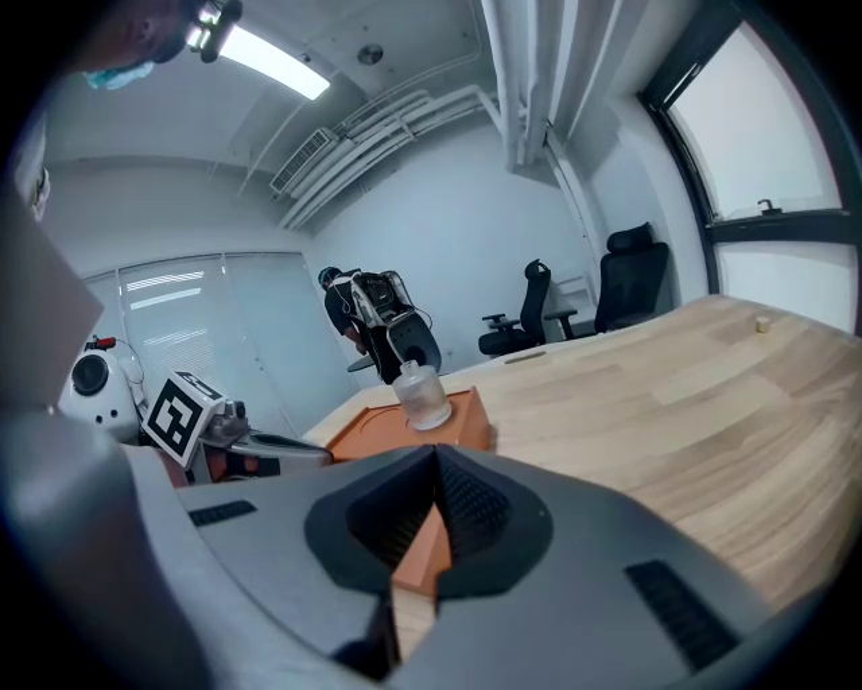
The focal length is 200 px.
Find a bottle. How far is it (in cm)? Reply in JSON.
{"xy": [420, 392], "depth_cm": 27.3}
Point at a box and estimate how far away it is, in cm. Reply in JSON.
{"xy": [403, 429], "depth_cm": 30.6}
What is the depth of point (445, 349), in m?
2.334
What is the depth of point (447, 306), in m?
2.193
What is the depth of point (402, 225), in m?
2.103
